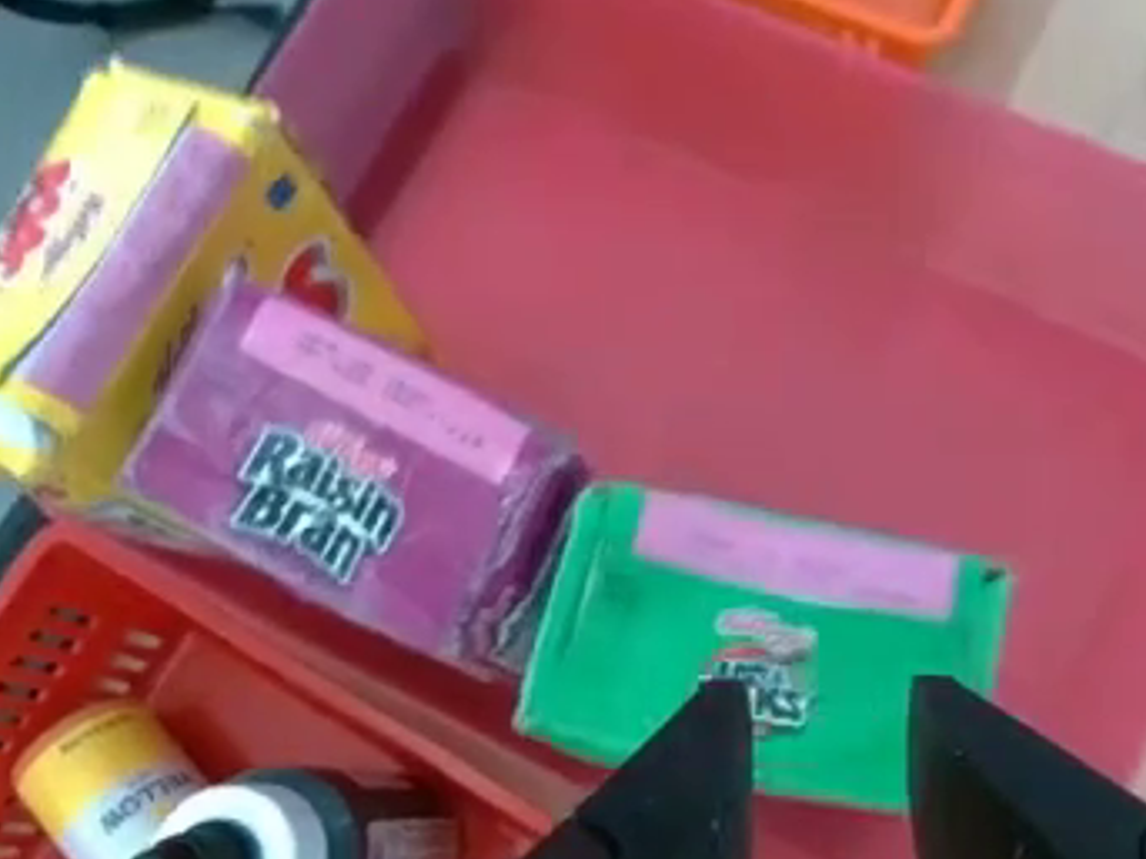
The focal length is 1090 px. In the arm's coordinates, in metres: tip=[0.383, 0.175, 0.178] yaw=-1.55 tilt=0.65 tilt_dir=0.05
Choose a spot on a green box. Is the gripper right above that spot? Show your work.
Green box: at (763, 630)
Spot straight below the gripper: (799, 765)
Offset right in the picture ≈ -0.006 m
Offset up in the picture ≈ 0.022 m
Picture right, in the arm's axes = (cos(yaw), sin(yaw)) = (cos(-1.55), sin(-1.55)) = (0.021, -1.000)
Picture up, in the arm's axes = (-sin(yaw), cos(yaw)) = (1.000, 0.021)
Move = offset right × picture right + offset up × picture up = -0.006 × (0.021, -1.000) + 0.022 × (1.000, 0.021) = (0.022, 0.006) m
Goal = tip + move = (0.383, 0.175) + (0.022, 0.006) = (0.405, 0.181) m
Distance to move = √(0.022² + 0.006²) = 0.023 m
Lined up (within 0.02 m)? 0.023 ≥ 0.02, so no
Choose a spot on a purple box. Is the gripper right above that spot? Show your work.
Purple box: at (329, 496)
Spot straight below the gripper: (799, 765)
Offset right in the picture ≈ -0.077 m
Offset up in the picture ≈ 0.045 m
Picture right, in the arm's axes = (cos(yaw), sin(yaw)) = (cos(-1.55), sin(-1.55)) = (0.021, -1.000)
Picture up, in the arm's axes = (-sin(yaw), cos(yaw)) = (1.000, 0.021)
Move = offset right × picture right + offset up × picture up = -0.077 × (0.021, -1.000) + 0.045 × (1.000, 0.021) = (0.043, 0.078) m
Goal = tip + move = (0.383, 0.175) + (0.043, 0.078) = (0.426, 0.253) m
Distance to move = √(0.043² + 0.078²) = 0.089 m
Lined up (within 0.02 m)? 0.089 ≥ 0.02, so no
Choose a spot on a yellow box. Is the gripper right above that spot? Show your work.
Yellow box: at (115, 262)
Spot straight below the gripper: (799, 765)
Offset right in the picture ≈ -0.114 m
Offset up in the picture ≈ 0.083 m
Picture right, in the arm's axes = (cos(yaw), sin(yaw)) = (cos(-1.55), sin(-1.55)) = (0.021, -1.000)
Picture up, in the arm's axes = (-sin(yaw), cos(yaw)) = (1.000, 0.021)
Move = offset right × picture right + offset up × picture up = -0.114 × (0.021, -1.000) + 0.083 × (1.000, 0.021) = (0.081, 0.116) m
Goal = tip + move = (0.383, 0.175) + (0.081, 0.116) = (0.464, 0.291) m
Distance to move = √(0.081² + 0.116²) = 0.141 m
Lined up (within 0.02 m)? 0.141 ≥ 0.02, so no
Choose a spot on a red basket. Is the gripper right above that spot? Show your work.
Red basket: at (15, 817)
Spot straight below the gripper: (799, 765)
Offset right in the picture ≈ -0.195 m
Offset up in the picture ≈ -0.002 m
Picture right, in the arm's axes = (cos(yaw), sin(yaw)) = (cos(-1.55), sin(-1.55)) = (0.021, -1.000)
Picture up, in the arm's axes = (-sin(yaw), cos(yaw)) = (1.000, 0.021)
Move = offset right × picture right + offset up × picture up = -0.195 × (0.021, -1.000) + (-0.002) × (1.000, 0.021) = (-0.006, 0.195) m
Goal = tip + move = (0.383, 0.175) + (-0.006, 0.195) = (0.377, 0.370) m
Distance to move = √((-0.006)² + 0.195²) = 0.195 m
Lined up (within 0.02 m)? 0.195 ≥ 0.02, so no
